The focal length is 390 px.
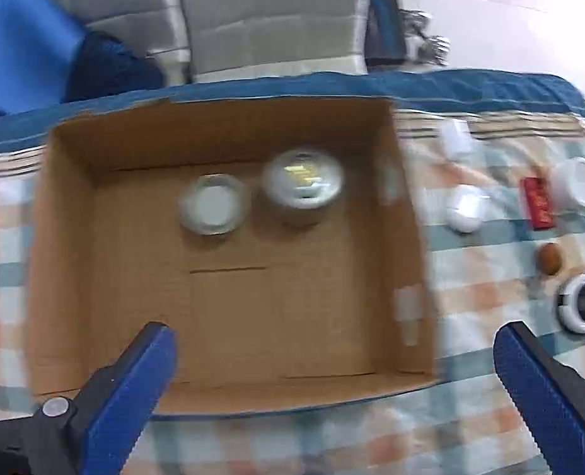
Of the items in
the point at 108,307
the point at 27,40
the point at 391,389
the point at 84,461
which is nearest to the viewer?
the point at 84,461

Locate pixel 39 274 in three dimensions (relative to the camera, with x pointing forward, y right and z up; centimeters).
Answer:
(28.7, -22.4, -3.6)

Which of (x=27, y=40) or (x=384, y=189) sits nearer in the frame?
(x=384, y=189)

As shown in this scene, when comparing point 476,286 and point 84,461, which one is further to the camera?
point 476,286

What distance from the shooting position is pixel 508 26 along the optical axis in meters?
1.455

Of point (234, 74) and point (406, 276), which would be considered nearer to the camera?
point (406, 276)

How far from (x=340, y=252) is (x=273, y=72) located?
593mm

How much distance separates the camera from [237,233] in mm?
399

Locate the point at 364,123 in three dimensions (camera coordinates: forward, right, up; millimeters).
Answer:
(363, 70, 112)

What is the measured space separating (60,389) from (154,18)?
788 millimetres

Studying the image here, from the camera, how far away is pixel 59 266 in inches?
12.69

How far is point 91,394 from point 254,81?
1.439 ft

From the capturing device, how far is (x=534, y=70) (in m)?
1.382

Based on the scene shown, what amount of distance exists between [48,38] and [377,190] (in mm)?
762

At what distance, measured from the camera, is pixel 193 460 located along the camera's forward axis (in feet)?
1.095

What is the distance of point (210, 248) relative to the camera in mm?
394

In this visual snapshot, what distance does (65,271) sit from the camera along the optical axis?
334 mm

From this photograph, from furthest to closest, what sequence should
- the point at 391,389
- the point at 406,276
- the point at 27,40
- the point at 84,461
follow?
1. the point at 27,40
2. the point at 406,276
3. the point at 391,389
4. the point at 84,461

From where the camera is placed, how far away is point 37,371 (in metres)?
0.261

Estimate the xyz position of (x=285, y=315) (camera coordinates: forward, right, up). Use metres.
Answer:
(0.379, -0.007, -0.077)

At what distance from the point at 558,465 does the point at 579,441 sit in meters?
0.013

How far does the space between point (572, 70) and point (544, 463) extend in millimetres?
1881

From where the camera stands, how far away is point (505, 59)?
138.5cm
